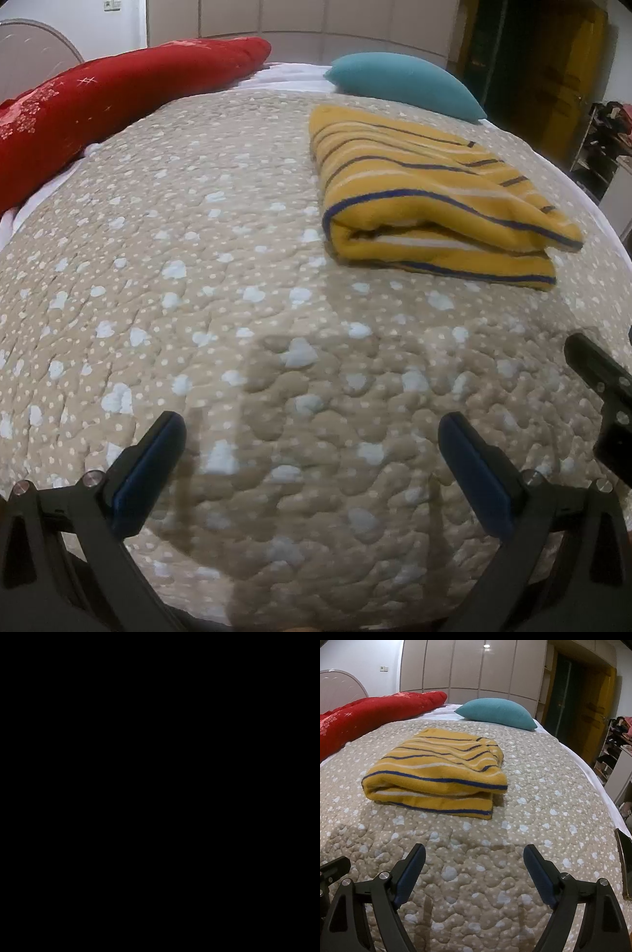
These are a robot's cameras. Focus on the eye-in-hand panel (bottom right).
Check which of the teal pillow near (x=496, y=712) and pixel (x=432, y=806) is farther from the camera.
teal pillow near (x=496, y=712)
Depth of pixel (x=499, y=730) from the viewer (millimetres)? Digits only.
577
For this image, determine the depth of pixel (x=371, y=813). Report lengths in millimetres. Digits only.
192
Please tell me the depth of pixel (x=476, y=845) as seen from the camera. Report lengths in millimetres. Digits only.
179
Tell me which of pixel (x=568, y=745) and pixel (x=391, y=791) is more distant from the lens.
pixel (x=568, y=745)
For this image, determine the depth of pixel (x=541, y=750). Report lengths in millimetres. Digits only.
475
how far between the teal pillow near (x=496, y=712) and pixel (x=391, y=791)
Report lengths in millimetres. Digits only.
683
